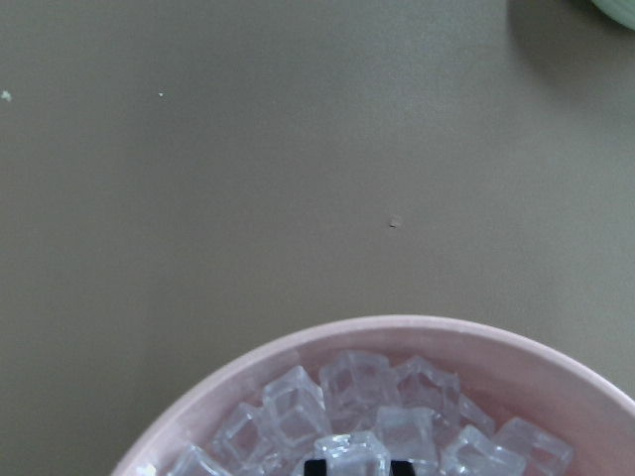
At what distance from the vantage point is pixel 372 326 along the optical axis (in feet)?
0.443

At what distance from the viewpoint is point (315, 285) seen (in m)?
0.234

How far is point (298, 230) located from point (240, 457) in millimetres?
113

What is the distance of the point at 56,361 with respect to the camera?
0.754 ft

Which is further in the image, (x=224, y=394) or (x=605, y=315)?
(x=605, y=315)

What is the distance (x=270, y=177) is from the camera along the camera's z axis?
0.794ft

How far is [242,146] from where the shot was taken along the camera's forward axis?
0.244 meters

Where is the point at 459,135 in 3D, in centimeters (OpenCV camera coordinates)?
(7.5, -5.4, 24.4)

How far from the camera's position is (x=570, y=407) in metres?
0.151

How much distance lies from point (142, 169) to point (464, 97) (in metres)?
0.176

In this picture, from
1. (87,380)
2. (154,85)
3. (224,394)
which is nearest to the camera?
(224,394)

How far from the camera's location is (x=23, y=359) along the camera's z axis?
23.0 centimetres

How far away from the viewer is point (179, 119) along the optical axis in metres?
0.247

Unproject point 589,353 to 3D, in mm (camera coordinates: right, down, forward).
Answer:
(136, 59, 229)

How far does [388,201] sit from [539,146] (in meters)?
0.086

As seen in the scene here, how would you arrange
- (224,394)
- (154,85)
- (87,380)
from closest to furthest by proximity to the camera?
1. (224,394)
2. (87,380)
3. (154,85)

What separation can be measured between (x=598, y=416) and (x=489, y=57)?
188 millimetres

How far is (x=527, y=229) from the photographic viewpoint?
23.8cm

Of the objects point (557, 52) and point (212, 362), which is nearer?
point (212, 362)

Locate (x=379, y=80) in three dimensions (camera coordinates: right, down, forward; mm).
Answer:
(33, -84, 249)

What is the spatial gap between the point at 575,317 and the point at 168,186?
0.220 m

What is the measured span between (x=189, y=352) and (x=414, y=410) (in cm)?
11.8

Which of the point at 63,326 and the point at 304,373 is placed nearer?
the point at 304,373
